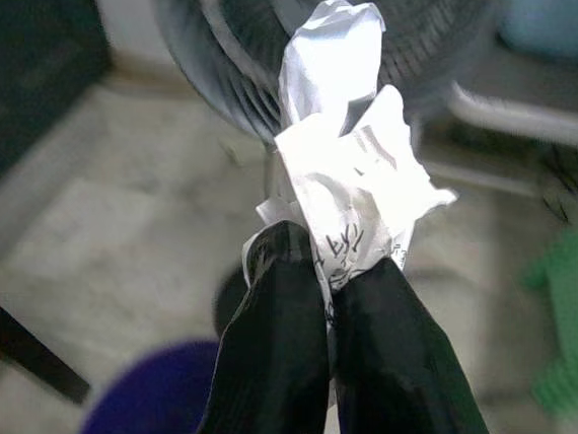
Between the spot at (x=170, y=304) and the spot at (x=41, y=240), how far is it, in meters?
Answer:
Looks like 0.347 meters.
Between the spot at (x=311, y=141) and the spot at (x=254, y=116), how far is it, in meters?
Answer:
Looks like 0.307 meters.
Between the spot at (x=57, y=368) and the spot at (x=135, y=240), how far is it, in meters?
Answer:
Looks like 0.338 meters.
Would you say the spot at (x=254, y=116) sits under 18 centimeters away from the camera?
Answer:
No.
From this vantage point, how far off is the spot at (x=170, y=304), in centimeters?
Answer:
86.0 centimeters from the camera.
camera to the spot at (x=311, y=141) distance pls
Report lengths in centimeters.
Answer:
Close to 7.8 centimeters.
